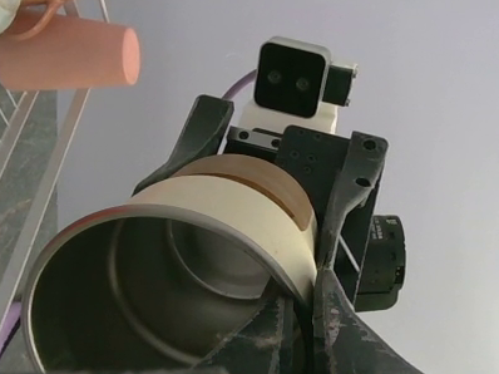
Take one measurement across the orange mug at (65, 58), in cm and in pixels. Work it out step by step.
Physical span ≈ 7.2 cm
Edge pixels: (63, 15), (67, 87)
Span in pixels = sqrt((67 - 63)^2 + (87 - 15)^2) = 72 px
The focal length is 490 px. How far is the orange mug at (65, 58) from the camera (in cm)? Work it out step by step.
Distance from the camera = focal length * physical span / span in pixels = 490 * 7.2 / 72 = 49.0 cm
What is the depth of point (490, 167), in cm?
84.4
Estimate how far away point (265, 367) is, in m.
0.076
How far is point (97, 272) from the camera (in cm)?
15.0
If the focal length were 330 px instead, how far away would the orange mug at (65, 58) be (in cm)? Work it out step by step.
Distance from the camera = focal length * physical span / span in pixels = 330 * 7.2 / 72 = 33.0 cm
